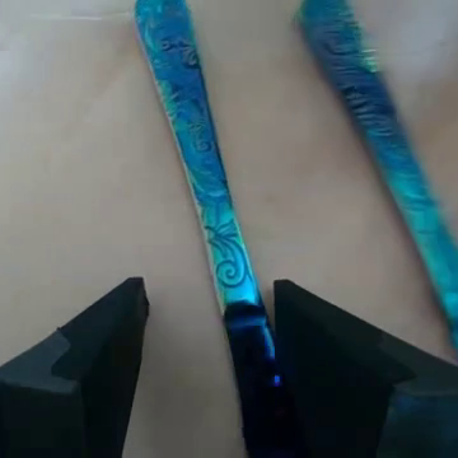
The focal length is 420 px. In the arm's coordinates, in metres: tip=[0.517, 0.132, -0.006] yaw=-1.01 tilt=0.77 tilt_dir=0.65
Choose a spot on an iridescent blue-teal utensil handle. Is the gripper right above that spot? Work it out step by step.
Iridescent blue-teal utensil handle: pixel (204, 218)
Going straight down, the gripper lands at: (210, 296)
Offset right in the image ≈ -0.001 m
Offset up in the image ≈ 0.019 m
Image right, in the arm's axes = (cos(yaw), sin(yaw)) = (cos(-1.01), sin(-1.01)) = (0.532, -0.847)
Image up, in the arm's axes = (-sin(yaw), cos(yaw)) = (0.847, 0.532)
Move = offset right * image right + offset up * image up = -0.001 * (0.532, -0.847) + 0.019 * (0.847, 0.532) = (0.016, 0.011) m
New position = tip + move = (0.517, 0.132) + (0.016, 0.011) = (0.533, 0.143) m
Distance to move = sqrt(0.016^2 + 0.011^2) = 0.019 m
Lined up (within 0.02 m)? 0.019 < 0.02, so yes
